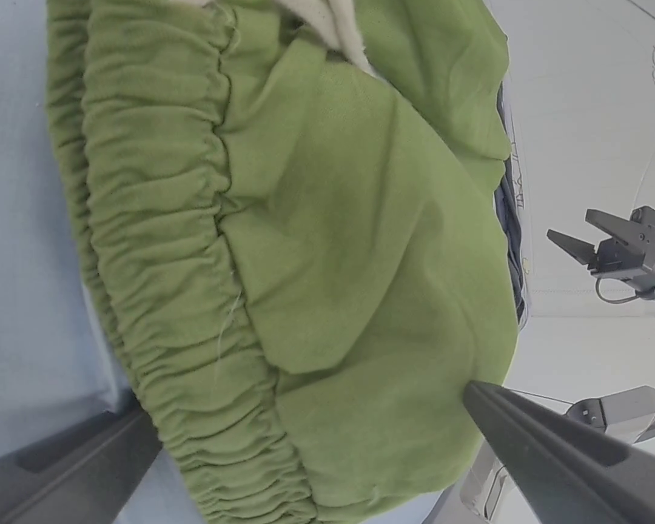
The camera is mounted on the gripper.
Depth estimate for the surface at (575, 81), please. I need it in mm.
702 mm
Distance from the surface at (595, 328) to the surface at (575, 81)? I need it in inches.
28.4 in
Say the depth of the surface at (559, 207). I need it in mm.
778 mm
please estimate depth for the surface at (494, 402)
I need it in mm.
82 mm
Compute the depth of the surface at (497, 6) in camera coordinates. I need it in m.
0.830 m
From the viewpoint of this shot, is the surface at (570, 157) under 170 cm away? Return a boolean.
true
